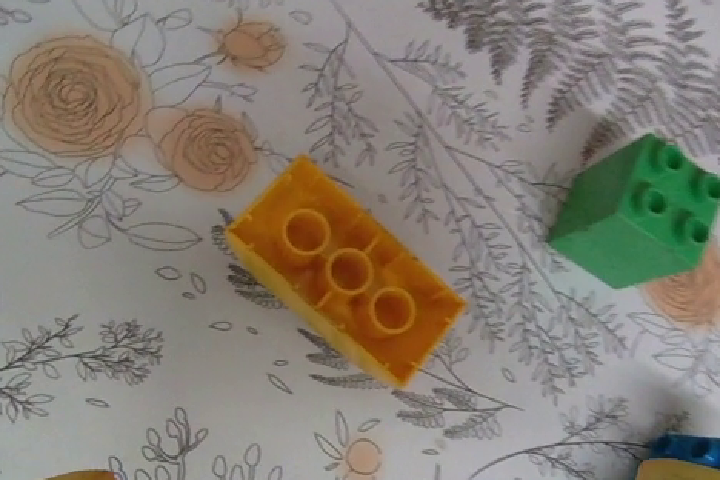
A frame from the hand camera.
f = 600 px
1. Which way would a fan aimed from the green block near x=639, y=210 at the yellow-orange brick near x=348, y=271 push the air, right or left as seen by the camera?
Left
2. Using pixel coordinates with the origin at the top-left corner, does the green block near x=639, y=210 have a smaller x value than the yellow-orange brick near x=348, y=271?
No
